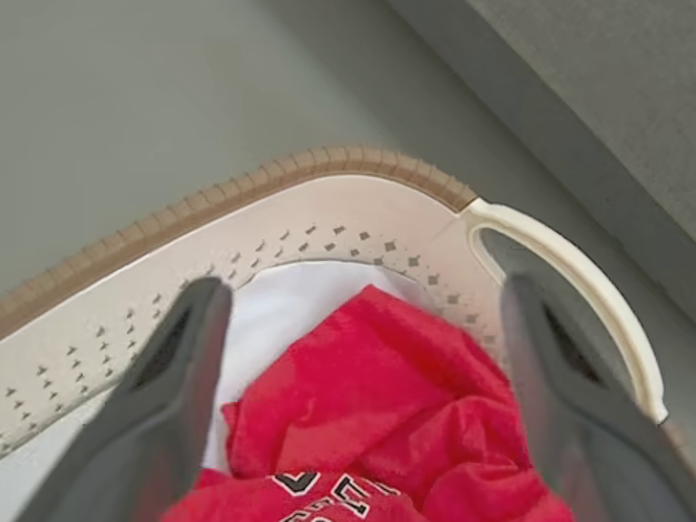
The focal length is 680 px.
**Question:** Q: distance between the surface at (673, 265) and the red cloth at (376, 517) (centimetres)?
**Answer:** About 26.9 centimetres.

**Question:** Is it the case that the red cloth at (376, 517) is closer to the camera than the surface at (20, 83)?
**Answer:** Yes.

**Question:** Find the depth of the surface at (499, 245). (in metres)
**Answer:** About 0.287 metres.

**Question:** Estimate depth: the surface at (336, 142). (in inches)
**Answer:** About 18.3 inches.

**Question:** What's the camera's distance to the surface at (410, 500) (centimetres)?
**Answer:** About 26.2 centimetres.

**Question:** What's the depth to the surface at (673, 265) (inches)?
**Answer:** About 16.6 inches.

